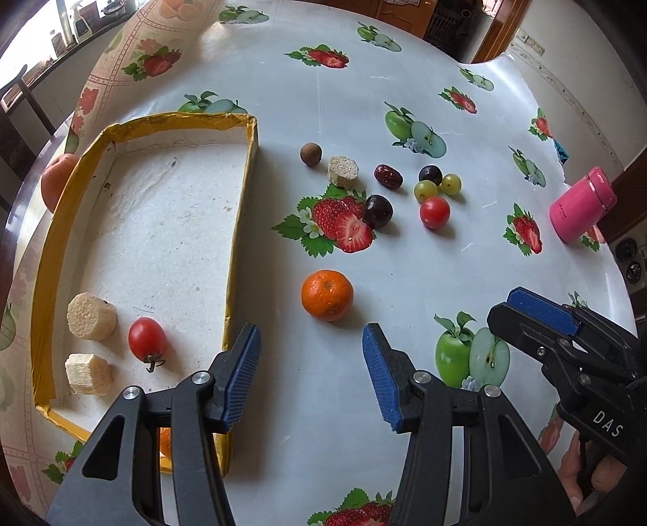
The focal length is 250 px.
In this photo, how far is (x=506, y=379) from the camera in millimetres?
163

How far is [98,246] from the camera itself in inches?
6.98

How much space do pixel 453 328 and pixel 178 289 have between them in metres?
0.228

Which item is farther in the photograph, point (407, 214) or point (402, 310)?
point (407, 214)

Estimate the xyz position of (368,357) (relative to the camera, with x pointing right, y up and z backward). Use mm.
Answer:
(26, -42, -106)

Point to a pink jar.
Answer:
(582, 204)

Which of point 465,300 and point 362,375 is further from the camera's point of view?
point 465,300

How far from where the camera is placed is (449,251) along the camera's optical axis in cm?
21.4

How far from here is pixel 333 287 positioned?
163 millimetres

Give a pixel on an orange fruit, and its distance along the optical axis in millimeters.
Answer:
[165, 441], 109 millimeters

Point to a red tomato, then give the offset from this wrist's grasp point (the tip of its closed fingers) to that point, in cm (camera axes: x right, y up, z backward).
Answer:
(148, 338), offset (-11.0, -1.4, -0.6)

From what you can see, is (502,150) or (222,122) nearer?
(222,122)

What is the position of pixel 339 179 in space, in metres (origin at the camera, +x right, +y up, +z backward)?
(0.026, 0.078, -0.218)

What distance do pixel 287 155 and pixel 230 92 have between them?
0.407 feet

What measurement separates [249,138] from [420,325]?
0.725 ft

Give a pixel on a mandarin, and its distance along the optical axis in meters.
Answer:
[327,295], 0.161 meters

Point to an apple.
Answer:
[59,180]

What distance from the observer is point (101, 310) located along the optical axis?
141 mm

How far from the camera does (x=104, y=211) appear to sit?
0.619 feet

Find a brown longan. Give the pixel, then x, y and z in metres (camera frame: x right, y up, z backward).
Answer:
(311, 154), at (0.000, 0.104, -0.218)

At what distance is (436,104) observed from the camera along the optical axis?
0.295 meters

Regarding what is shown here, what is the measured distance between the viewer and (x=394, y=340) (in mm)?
180

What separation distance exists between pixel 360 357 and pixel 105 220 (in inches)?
10.66
